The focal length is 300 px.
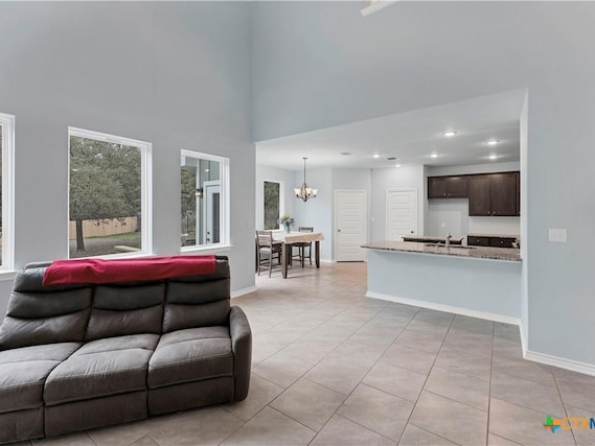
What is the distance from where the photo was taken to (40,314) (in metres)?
2.33

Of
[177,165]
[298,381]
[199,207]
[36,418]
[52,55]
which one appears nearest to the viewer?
[36,418]

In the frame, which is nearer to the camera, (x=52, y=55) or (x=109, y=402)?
(x=109, y=402)

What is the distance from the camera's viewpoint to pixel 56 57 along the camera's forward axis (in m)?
3.09

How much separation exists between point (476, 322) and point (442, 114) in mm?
2634

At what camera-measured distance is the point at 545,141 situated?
2769 millimetres

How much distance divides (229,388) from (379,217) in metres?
7.00

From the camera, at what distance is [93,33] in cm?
334

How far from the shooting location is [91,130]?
3.37m

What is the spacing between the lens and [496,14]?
10.0 ft

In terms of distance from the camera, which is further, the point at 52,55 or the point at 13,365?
the point at 52,55

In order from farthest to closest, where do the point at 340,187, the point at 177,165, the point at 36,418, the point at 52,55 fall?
the point at 340,187
the point at 177,165
the point at 52,55
the point at 36,418

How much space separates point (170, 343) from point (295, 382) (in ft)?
3.34

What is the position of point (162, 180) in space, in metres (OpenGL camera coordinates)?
(-1.80, 0.57, -4.05)

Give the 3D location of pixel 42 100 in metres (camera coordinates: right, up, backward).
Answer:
(-2.52, 1.21, -3.00)

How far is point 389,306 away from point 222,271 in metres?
2.72

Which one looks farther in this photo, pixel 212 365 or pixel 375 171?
pixel 375 171

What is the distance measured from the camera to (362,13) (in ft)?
12.9

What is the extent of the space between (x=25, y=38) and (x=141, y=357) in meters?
3.20

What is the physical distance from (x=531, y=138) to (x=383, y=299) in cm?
292

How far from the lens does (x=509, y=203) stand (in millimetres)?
6738

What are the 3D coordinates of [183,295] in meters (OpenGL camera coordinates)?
(-1.01, -0.64, -2.69)

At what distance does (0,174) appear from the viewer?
9.31 ft
